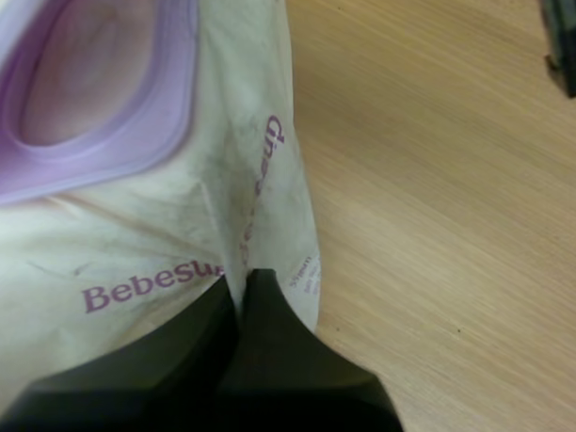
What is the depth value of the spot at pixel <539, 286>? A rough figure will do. Roughly 17 centimetres.
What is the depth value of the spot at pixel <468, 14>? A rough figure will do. Roughly 26 centimetres.
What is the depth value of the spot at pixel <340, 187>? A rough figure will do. Roughly 18 centimetres.
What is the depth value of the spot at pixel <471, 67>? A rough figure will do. Roughly 23 centimetres.
